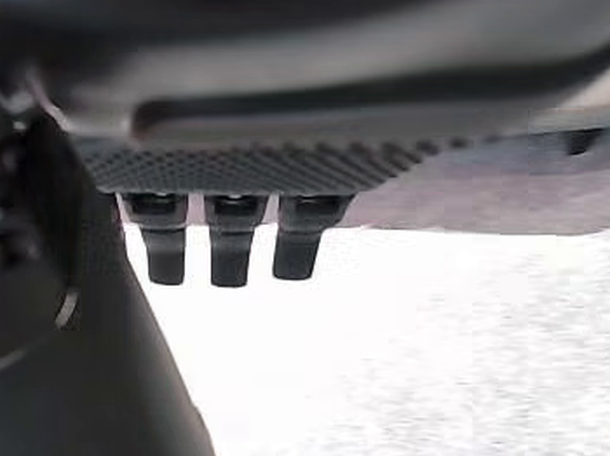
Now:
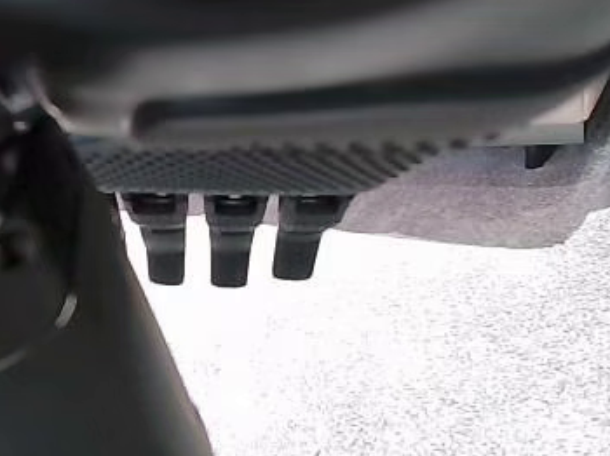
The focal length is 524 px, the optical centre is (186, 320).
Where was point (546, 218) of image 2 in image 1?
[594, 203]
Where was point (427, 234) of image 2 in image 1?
[467, 226]
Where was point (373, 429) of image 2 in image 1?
[427, 424]
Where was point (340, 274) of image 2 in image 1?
[379, 270]
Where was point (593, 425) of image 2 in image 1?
out of view
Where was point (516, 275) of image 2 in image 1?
[565, 262]
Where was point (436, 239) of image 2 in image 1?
[476, 231]
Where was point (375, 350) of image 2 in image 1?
[420, 345]
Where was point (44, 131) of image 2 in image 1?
on the gripper
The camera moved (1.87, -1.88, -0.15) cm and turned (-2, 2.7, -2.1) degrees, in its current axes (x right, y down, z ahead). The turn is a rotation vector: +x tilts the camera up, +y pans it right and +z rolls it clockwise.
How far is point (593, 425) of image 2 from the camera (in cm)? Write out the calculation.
In image 1: out of view, so can't triangulate
Depth ≈ 46.7 cm
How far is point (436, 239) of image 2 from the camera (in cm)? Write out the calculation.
In image 1: (476, 231)
Lens distortion: small
With the camera's turn undone = (476, 231) rotated by (2, -2.7, 2.1) degrees = (449, 225)
Shift in y = 225 - 239 = -14 px
Pixels from centre = 225 - 320 = -95 px
Depth = (focal length × move down - pixels from centre × move ahead) / shift = (524 × (-1.88) - (-95) × (-0.15)) / (-14) = (-985.12 - 14.25) / (-14) = -999.37 / (-14) = 71.4 cm
